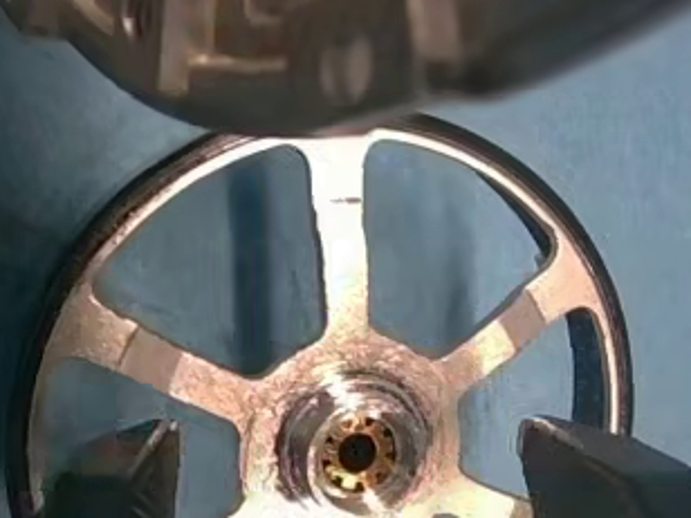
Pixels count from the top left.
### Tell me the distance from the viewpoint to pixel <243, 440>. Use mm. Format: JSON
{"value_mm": 112}

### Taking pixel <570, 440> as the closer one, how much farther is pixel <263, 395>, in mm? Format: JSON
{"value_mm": 20}

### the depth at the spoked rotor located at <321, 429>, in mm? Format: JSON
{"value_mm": 114}

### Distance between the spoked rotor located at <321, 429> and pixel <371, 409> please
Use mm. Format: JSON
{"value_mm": 7}

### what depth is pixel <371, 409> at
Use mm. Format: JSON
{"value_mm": 116}

